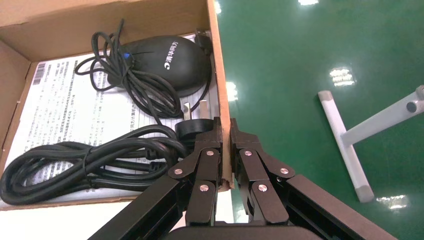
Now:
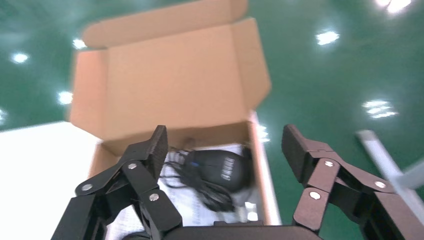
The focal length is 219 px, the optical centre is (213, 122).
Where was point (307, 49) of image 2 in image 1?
[284, 4]
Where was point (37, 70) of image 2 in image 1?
out of view
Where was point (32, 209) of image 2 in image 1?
out of view
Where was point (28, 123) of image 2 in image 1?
out of view
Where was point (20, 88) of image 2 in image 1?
out of view
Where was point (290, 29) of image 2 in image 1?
out of view
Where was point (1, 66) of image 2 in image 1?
out of view
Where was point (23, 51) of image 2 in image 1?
out of view
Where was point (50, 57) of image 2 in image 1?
out of view
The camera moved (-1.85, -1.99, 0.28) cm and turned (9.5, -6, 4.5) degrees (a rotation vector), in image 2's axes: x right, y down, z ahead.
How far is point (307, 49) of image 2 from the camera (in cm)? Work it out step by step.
Same point in image 1: (284, 4)
Lens distortion: small
Without the rotation = (284, 4) rotated by (-9.5, 6, -4.5) degrees = (296, 38)
Shift in x = 296 - 307 = -11 px
Pixels from centre = 296 - 213 = 83 px
Depth = (focal length * move right - pixels from centre * move ahead) / shift = (219 * (-1.85) - 83 * 0.28) / (-11) = (-405.15 - 23.24) / (-11) = -428.39 / (-11) = 38.9 cm
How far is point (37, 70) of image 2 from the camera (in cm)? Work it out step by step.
Same point in image 1: out of view, so can't triangulate
Estimated depth ≈ 42.7 cm
